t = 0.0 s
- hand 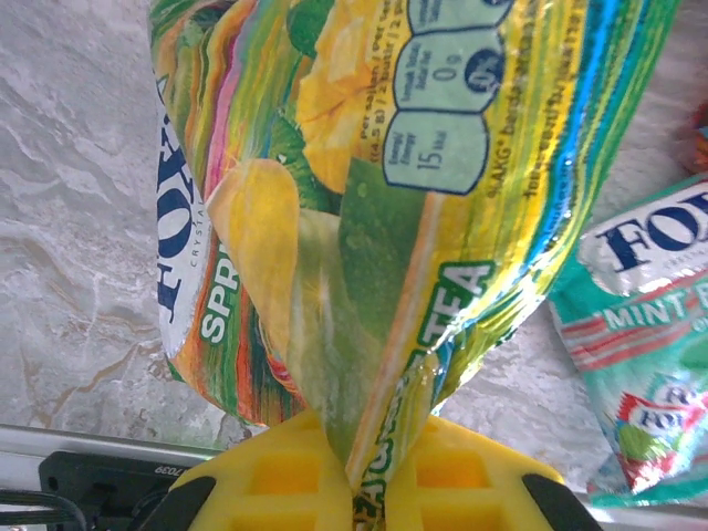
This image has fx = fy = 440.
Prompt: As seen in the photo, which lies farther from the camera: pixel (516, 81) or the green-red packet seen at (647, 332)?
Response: the green-red packet seen at (647, 332)

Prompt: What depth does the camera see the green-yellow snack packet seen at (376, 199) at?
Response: approx. 2.4in

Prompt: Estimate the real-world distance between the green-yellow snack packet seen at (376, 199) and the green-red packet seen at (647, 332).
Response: approx. 6.6in

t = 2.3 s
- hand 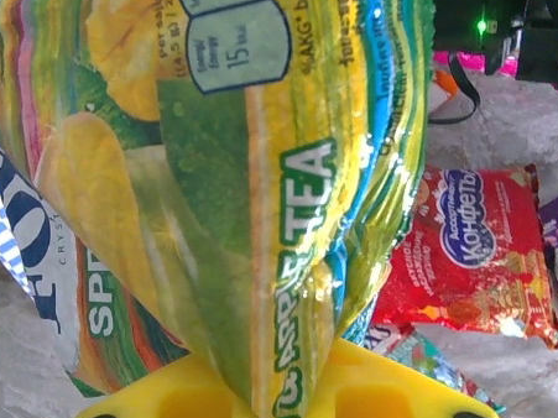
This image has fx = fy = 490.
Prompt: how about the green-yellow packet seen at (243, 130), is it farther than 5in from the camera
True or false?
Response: false

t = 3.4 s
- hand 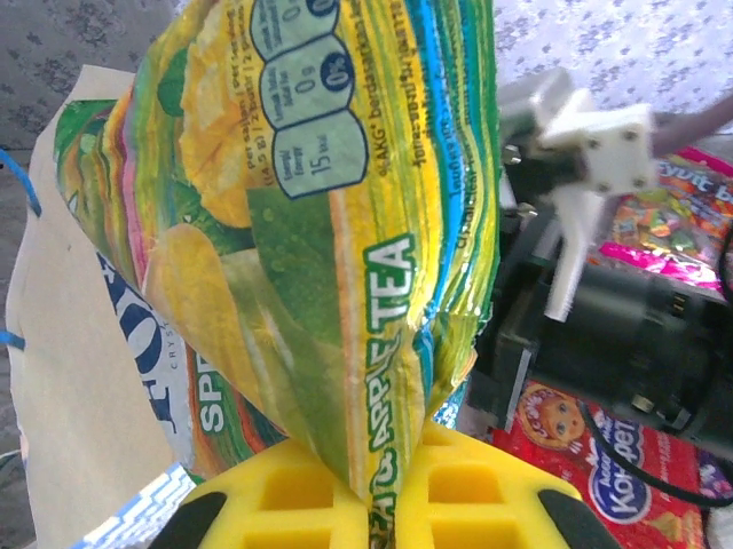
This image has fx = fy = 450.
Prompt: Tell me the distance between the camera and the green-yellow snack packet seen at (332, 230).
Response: approx. 2.3in

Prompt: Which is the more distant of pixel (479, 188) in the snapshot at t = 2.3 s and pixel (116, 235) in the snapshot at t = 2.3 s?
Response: pixel (479, 188) in the snapshot at t = 2.3 s

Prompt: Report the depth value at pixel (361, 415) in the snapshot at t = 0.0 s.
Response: approx. 2.5in

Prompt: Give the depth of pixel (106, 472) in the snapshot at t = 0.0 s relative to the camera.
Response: approx. 10.7in

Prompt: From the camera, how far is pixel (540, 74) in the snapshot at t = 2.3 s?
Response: approx. 8.5in

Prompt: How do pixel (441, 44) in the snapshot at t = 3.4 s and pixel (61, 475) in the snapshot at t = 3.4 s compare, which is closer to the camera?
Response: pixel (441, 44) in the snapshot at t = 3.4 s

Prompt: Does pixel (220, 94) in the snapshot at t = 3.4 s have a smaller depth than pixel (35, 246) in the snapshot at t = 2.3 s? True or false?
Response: true

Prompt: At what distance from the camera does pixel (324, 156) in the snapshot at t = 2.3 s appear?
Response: approx. 2.3in

